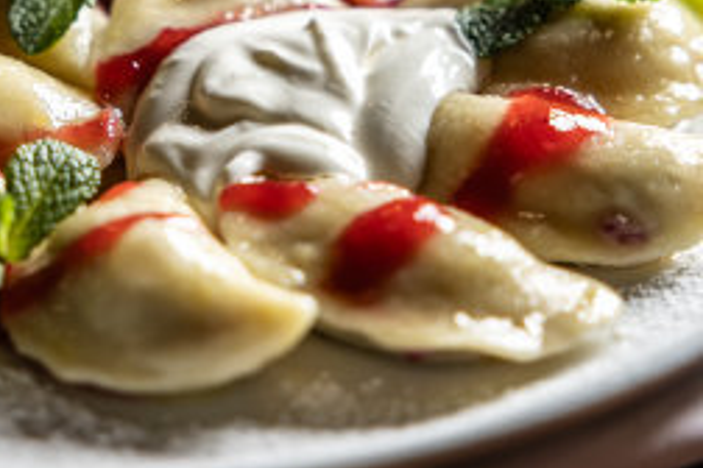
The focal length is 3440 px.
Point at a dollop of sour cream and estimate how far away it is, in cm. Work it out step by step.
Location: (299, 98)
Edge pixels: (129, 135), (475, 62)
Span in the image = √((475 − 129)² + (135 − 62)²) = 354 px
Physical span ≈ 6.2 cm
Depth = focal length × physical span / span in the image = 3440 × 6.2 / 354 = 60.2 cm
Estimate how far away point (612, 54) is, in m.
0.63
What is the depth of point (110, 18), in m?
0.65
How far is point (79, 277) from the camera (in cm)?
56.4
